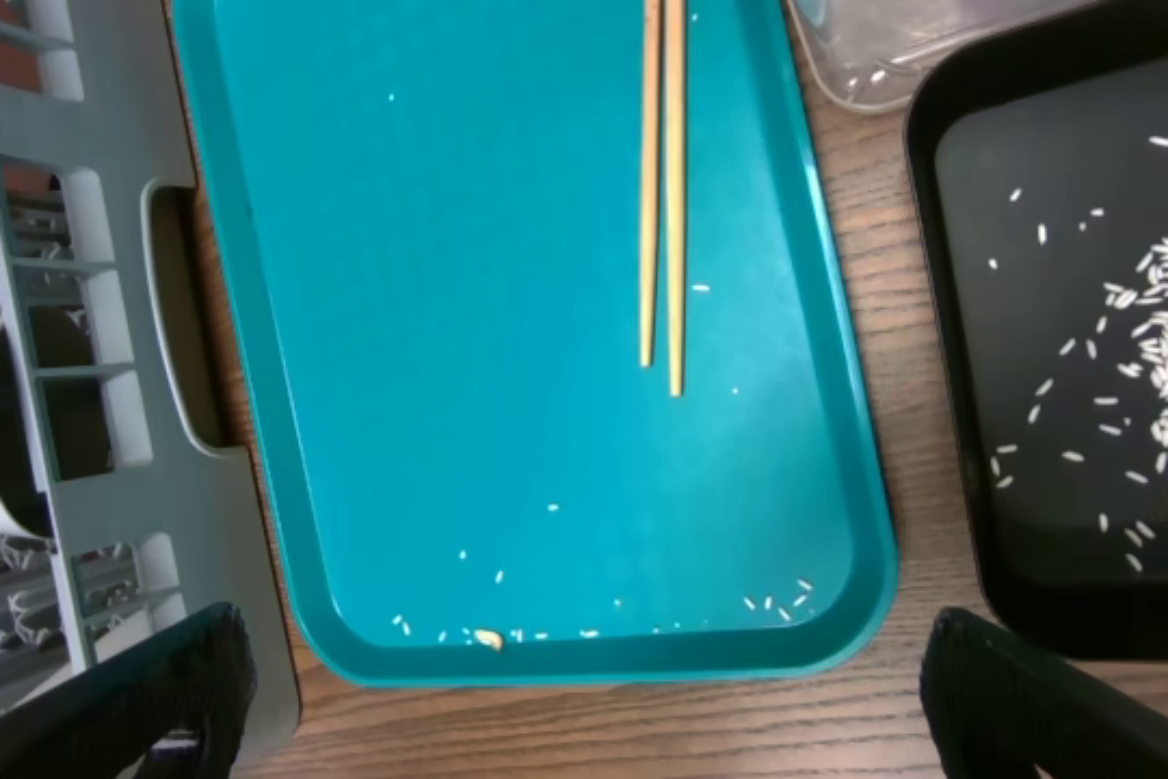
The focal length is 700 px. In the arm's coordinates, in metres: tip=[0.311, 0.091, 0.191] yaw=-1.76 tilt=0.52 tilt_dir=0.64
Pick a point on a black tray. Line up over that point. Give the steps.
Black tray: pixel (1093, 72)
Spot straight below the gripper: (783, 438)
Offset right in the picture ~ 0.093 m
Offset up in the picture ~ 0.125 m
Picture right, in the arm's axes = (cos(yaw), sin(yaw)) = (cos(-1.76), sin(-1.76)) = (-0.188, -0.982)
Picture up, in the arm's axes = (-sin(yaw), cos(yaw)) = (0.982, -0.188)
Move = offset right * picture right + offset up * picture up = 0.093 * (-0.188, -0.982) + 0.125 * (0.982, -0.188) = (0.105, -0.115) m
New position = tip + move = (0.311, 0.091) + (0.105, -0.115) = (0.416, -0.024) m
Distance to move = sqrt(0.105**2 + (-0.115)**2) = 0.156 m
Lined up already (within 0.02 m)? 0.156 >= 0.02, so no
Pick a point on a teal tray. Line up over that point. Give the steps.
Teal tray: pixel (563, 509)
Spot straight below the gripper: (783, 438)
Offset right in the picture ~ -0.095 m
Offset up in the picture ~ -0.039 m
Picture right, in the arm's axes = (cos(yaw), sin(yaw)) = (cos(-1.76), sin(-1.76)) = (-0.188, -0.982)
Picture up, in the arm's axes = (-sin(yaw), cos(yaw)) = (0.982, -0.188)
Move = offset right * picture right + offset up * picture up = -0.095 * (-0.188, -0.982) + (-0.039) * (0.982, -0.188) = (-0.020, 0.101) m
New position = tip + move = (0.311, 0.091) + (-0.020, 0.101) = (0.291, 0.192) m
Distance to move = sqrt((-0.020)**2 + 0.101**2) = 0.103 m
Lined up already (within 0.02 m)? 0.103 >= 0.02, so no
